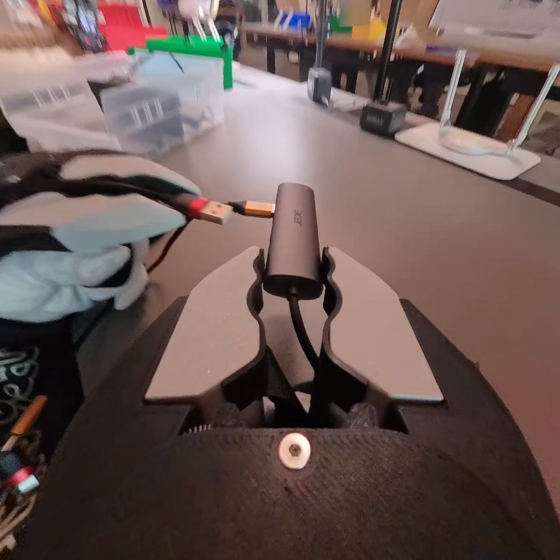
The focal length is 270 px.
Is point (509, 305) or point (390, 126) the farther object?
point (390, 126)

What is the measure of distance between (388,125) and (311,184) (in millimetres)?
257

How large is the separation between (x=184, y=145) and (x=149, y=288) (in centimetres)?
34.0

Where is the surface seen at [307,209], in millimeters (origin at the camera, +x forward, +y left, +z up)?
(148, -16, 41)

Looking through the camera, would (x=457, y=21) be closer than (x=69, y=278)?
No

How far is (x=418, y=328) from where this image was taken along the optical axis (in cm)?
8.0

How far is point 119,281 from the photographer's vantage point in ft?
0.570

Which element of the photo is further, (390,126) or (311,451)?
(390,126)

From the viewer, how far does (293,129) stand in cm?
53.9

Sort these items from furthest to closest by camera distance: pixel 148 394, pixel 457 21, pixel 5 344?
pixel 457 21 → pixel 5 344 → pixel 148 394

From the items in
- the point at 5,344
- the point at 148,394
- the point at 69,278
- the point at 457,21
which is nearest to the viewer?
the point at 148,394

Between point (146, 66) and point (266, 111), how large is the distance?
0.256m

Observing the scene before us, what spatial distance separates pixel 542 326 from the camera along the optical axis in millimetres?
220

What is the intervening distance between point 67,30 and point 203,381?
133.0 cm

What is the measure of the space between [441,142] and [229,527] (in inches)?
24.70

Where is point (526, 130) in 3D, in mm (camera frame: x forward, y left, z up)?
(416, -420, 256)

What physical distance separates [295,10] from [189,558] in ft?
10.653

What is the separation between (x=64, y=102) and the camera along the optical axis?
1.526 feet

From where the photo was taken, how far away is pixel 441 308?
234 millimetres

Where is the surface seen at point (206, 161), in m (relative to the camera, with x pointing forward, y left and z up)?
(0.436, 0.119, 0.197)

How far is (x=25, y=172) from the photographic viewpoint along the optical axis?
0.161 metres

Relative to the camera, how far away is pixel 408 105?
219.3cm

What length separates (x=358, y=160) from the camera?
44.2cm
